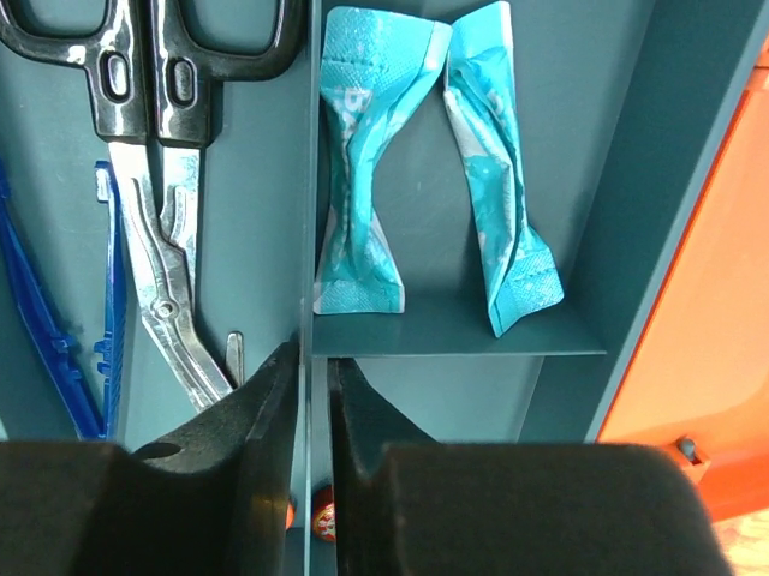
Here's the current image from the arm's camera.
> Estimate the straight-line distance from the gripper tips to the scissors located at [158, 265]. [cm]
4.9
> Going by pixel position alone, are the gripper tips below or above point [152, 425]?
above
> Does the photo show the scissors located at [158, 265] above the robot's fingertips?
yes
